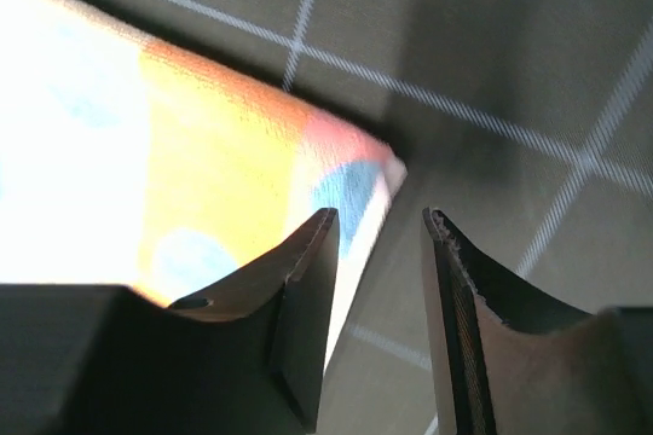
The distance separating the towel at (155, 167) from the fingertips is 9.8 cm.
